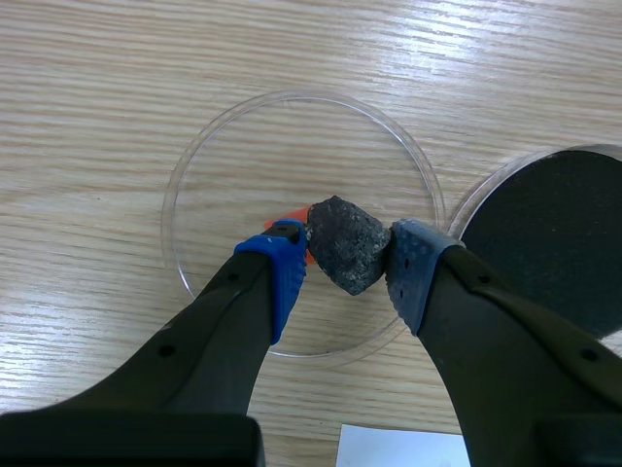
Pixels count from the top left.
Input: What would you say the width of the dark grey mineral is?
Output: approx. 0.033 m
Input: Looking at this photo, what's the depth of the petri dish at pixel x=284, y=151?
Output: approx. 0.134 m
